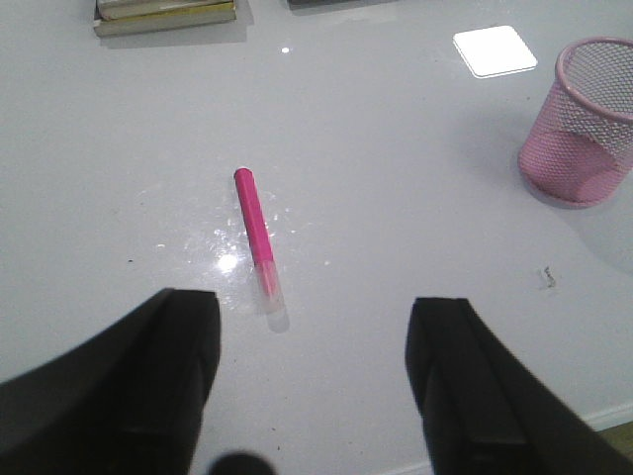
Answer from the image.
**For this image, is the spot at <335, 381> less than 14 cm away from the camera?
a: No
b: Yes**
a: No

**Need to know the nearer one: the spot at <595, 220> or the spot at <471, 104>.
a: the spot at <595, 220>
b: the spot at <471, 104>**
a: the spot at <595, 220>

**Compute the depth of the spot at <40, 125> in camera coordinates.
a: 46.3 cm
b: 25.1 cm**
a: 46.3 cm

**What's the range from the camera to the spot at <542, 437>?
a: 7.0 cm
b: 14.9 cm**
a: 7.0 cm

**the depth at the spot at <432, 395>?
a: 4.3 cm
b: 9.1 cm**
b: 9.1 cm

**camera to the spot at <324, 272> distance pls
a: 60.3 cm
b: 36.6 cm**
b: 36.6 cm

